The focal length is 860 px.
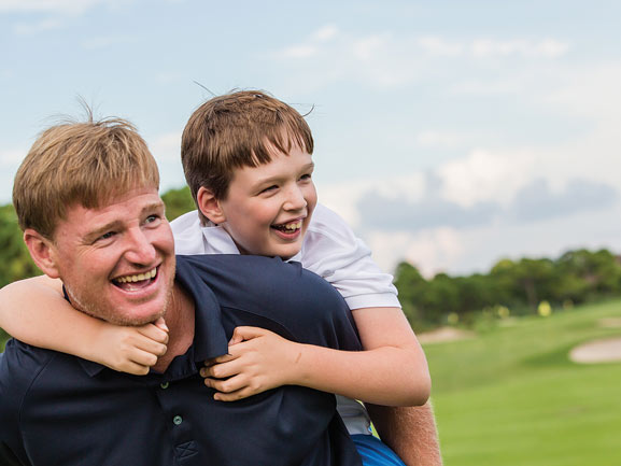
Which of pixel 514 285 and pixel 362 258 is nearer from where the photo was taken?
pixel 362 258

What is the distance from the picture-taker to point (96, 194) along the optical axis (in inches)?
81.3

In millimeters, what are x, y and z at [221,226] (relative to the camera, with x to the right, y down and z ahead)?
(-292, -21, 2805)

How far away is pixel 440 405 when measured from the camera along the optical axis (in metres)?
18.8

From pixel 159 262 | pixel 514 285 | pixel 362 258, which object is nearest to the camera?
pixel 159 262

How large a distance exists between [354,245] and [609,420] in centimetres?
1227

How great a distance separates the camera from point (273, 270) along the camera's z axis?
225 centimetres

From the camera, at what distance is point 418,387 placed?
238cm

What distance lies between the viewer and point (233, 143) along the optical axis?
104 inches

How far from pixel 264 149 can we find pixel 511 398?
16.0 meters

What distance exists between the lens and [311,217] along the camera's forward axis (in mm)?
2787

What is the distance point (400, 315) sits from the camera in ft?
8.15

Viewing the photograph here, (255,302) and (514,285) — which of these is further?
(514,285)

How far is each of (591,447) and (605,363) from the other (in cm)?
1284

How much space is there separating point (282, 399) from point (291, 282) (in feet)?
1.00

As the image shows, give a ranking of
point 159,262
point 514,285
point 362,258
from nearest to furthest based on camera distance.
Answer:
point 159,262 → point 362,258 → point 514,285

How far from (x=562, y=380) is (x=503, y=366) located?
660cm

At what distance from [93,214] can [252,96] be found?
87 cm

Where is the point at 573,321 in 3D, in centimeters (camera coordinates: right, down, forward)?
(963, 324, 3222)

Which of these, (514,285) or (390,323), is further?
(514,285)

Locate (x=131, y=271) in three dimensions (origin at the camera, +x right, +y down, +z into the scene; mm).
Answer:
(-430, 93, 2059)

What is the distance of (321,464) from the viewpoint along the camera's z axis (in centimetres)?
232

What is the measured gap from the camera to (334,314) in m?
2.31
